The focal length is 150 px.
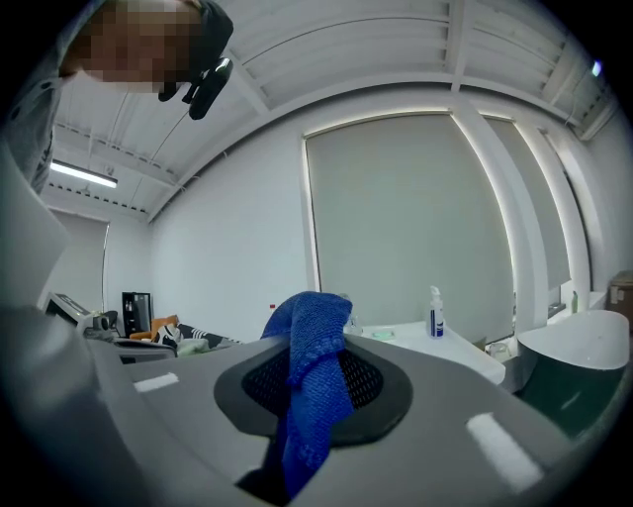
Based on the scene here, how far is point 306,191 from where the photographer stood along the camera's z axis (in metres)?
1.140

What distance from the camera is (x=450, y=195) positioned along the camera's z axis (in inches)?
32.61

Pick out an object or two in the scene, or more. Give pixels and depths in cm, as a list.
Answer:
- cloth [313,348]: 7.2 cm

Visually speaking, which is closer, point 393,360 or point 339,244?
point 393,360

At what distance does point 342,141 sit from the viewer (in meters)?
1.157

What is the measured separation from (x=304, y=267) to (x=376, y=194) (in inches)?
29.31

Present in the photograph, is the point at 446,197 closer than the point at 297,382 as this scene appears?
No

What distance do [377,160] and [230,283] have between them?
161.0 cm

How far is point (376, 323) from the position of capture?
92.5 centimetres

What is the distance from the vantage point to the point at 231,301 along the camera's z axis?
1.179m

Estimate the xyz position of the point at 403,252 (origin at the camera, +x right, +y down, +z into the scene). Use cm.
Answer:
(56.8, -3.1, 91.6)

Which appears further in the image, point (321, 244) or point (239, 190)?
point (239, 190)

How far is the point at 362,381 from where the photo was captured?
0.065m

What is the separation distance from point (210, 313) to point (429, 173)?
7.625ft

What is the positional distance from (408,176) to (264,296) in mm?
1411

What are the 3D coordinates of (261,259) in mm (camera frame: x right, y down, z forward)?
(-431, 26, 1109)

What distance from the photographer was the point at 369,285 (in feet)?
3.178

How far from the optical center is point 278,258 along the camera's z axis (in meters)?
1.056
